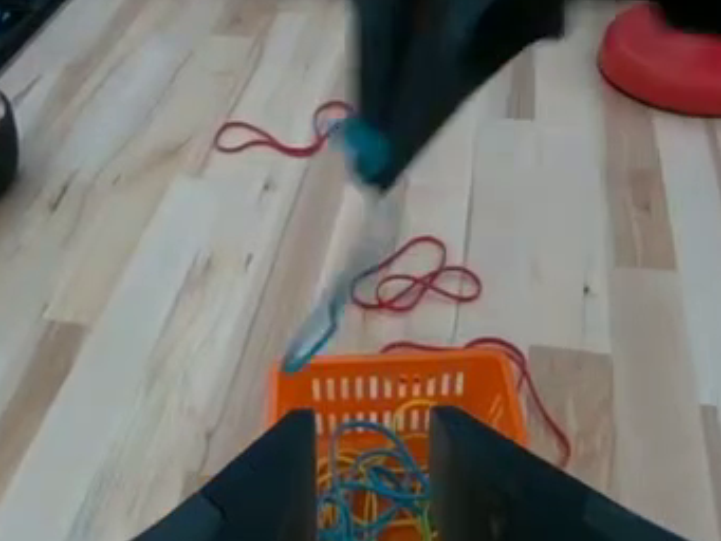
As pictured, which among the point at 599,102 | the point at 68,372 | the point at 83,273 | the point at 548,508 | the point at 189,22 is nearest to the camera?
the point at 548,508

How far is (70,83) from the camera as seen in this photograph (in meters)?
0.618

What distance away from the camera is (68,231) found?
0.481 meters

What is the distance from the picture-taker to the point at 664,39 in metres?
0.593

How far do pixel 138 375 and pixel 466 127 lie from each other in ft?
1.051

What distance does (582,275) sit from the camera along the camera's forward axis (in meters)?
0.443

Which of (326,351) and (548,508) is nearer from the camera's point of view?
(548,508)

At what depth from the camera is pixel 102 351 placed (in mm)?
405

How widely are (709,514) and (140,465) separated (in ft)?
0.938

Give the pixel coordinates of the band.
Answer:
[333,303]

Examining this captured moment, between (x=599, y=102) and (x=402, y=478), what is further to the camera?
(x=599, y=102)

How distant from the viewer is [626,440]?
1.180ft

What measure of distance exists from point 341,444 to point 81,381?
16.1cm

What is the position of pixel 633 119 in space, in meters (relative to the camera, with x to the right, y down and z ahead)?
(0.212, -0.117, 0.560)

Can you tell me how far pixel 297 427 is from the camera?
95mm

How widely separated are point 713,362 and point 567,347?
7.9 centimetres

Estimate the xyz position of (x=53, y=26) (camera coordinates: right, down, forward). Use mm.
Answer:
(-314, -249, 696)

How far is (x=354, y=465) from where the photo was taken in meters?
0.335
